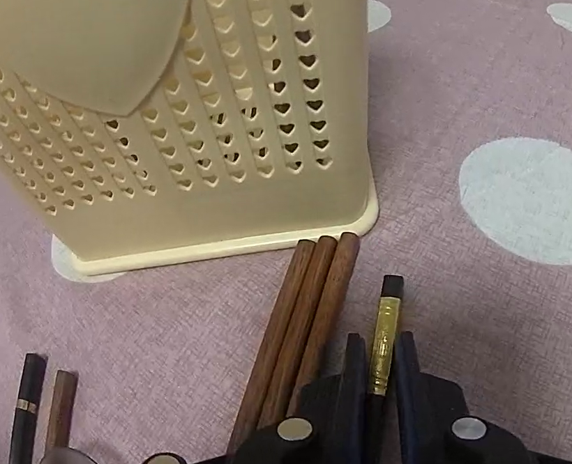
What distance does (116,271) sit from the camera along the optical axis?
0.548 feet

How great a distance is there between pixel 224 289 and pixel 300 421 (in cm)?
7.6

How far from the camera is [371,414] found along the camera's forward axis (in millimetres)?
109

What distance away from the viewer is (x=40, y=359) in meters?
0.146

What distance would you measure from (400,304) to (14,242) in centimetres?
19.5

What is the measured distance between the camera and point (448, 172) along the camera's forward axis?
0.537 feet

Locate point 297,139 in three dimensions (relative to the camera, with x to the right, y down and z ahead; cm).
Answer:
(0.3, -2.6, 11.9)

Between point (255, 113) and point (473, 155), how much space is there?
0.337ft

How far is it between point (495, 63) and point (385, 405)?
0.194 meters

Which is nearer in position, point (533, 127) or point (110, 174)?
point (110, 174)

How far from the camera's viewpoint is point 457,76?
0.204m

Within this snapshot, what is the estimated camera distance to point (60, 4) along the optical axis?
0.079 meters

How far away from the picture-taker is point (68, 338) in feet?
0.503

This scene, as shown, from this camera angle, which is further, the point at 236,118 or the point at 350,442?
the point at 236,118

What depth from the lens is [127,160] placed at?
12.4 centimetres

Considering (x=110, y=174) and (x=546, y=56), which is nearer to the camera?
(x=110, y=174)

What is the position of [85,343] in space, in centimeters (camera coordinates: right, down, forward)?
(-8.0, 4.2, 15.0)
